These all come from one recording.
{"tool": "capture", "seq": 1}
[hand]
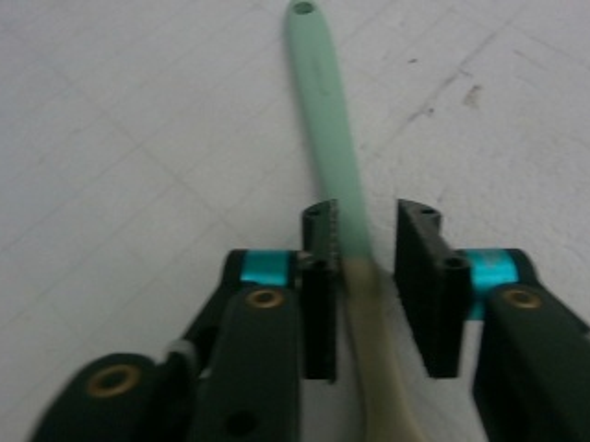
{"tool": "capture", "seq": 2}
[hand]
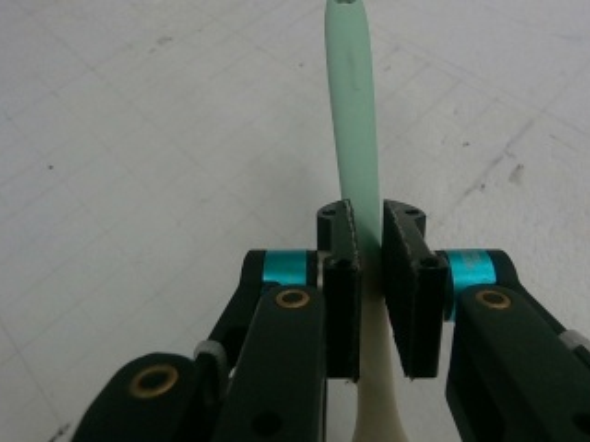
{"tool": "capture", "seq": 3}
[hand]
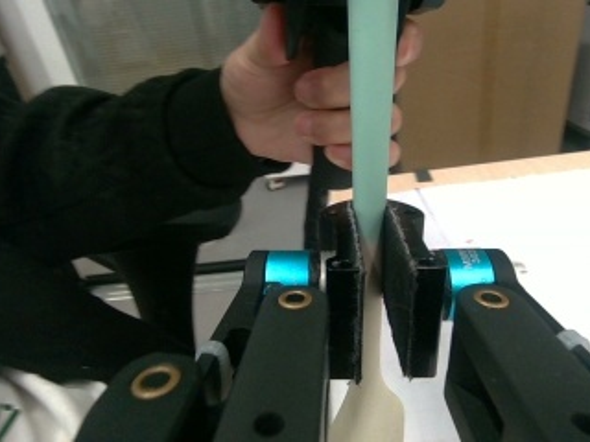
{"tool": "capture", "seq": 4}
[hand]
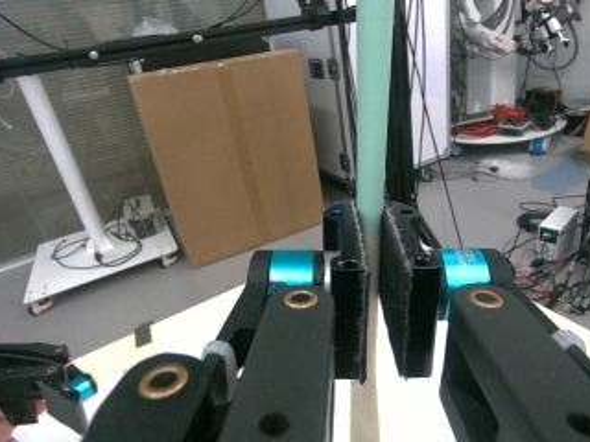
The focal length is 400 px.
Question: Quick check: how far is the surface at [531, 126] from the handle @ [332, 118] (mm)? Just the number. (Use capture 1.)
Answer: 66

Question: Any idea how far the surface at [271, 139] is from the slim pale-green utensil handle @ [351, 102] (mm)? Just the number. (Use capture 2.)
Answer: 78

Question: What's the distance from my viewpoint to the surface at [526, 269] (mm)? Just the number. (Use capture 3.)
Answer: 333

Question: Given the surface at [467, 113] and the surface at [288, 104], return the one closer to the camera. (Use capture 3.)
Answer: surface at [288, 104]

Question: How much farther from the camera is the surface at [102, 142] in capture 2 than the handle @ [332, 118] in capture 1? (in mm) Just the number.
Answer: 66

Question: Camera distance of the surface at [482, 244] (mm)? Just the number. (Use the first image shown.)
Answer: 110

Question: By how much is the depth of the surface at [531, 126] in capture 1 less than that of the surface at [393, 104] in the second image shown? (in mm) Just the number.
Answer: 62

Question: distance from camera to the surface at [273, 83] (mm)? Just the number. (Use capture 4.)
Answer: 1851

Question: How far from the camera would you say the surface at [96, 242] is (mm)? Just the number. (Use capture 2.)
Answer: 169

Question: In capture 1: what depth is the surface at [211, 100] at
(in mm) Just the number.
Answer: 138

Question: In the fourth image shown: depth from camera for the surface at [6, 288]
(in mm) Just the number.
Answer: 2125

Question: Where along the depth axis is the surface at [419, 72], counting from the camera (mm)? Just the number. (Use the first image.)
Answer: 138

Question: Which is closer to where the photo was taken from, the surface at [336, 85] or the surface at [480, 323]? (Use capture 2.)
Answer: surface at [480, 323]

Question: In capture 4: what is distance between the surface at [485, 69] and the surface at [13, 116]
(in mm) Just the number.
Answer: 2900

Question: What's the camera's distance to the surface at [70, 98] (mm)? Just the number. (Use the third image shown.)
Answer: 318

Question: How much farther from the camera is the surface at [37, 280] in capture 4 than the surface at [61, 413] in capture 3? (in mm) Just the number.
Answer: 1690

